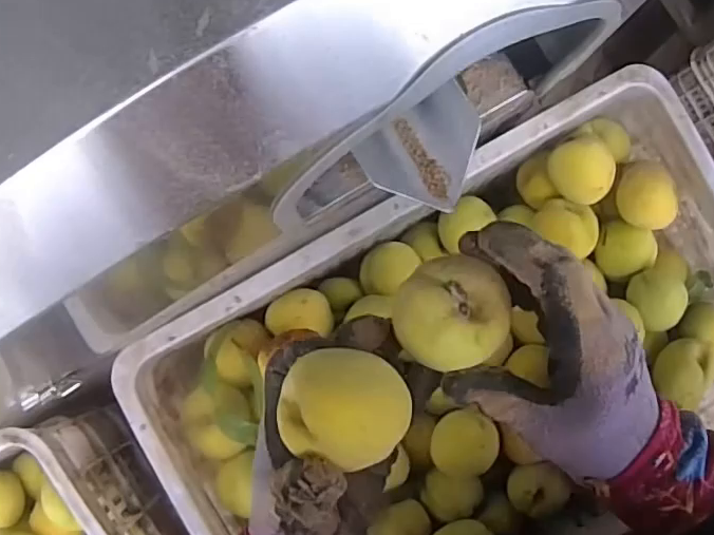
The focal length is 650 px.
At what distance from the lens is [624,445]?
30.2 centimetres

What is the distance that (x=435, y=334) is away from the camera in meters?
0.318

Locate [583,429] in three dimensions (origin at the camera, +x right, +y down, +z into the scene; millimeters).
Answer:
(110, 80, 298)

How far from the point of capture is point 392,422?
1.017ft

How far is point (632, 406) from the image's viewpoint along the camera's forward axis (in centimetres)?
30.0

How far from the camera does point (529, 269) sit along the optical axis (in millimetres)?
303

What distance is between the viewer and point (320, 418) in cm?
29.2

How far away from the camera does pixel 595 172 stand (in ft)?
1.758

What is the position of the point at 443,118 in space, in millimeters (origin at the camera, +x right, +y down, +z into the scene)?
(56, -96, 411)

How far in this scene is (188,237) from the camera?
541 mm

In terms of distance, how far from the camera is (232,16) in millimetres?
187

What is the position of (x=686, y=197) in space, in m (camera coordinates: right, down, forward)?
(0.314, -0.064, 0.559)
